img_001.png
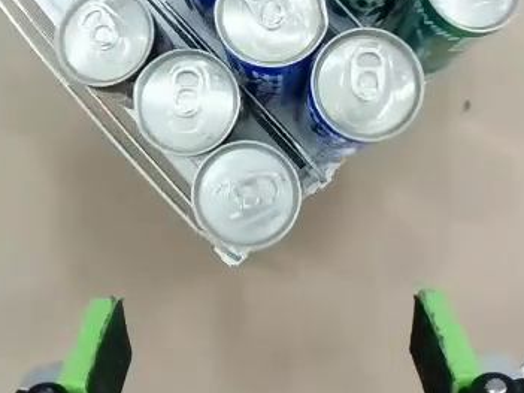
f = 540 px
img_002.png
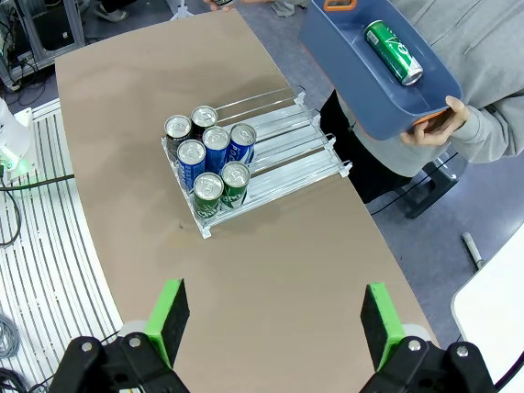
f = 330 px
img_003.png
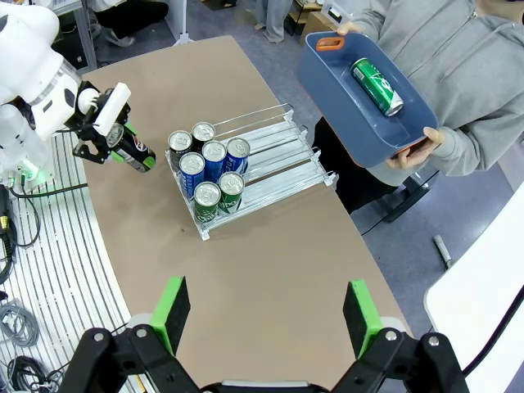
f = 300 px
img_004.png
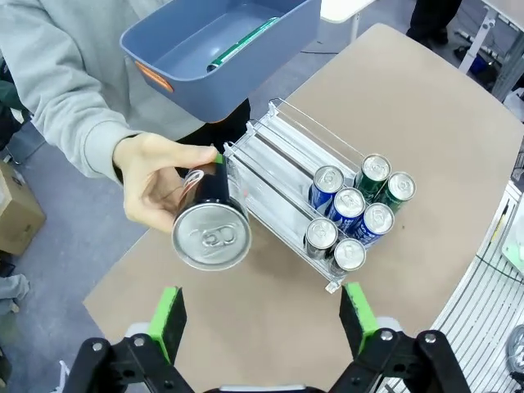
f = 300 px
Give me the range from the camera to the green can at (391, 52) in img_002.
54.1 cm

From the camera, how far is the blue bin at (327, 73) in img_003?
52.7 cm

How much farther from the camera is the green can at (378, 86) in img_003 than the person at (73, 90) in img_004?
22.0 cm

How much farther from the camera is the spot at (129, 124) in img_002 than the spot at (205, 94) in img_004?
40.6 cm

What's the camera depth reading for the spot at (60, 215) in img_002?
76.0 cm

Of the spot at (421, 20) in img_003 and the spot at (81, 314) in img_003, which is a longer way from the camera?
the spot at (81, 314) in img_003

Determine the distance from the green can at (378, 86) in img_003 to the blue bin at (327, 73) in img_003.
14.4 cm

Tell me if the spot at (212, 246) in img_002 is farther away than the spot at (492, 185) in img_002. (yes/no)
no

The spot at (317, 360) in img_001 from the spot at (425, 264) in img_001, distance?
10.7 cm

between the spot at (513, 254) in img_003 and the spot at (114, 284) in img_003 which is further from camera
the spot at (513, 254) in img_003

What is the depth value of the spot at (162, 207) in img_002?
68.0 cm

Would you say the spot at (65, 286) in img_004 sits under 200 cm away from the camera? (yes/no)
yes

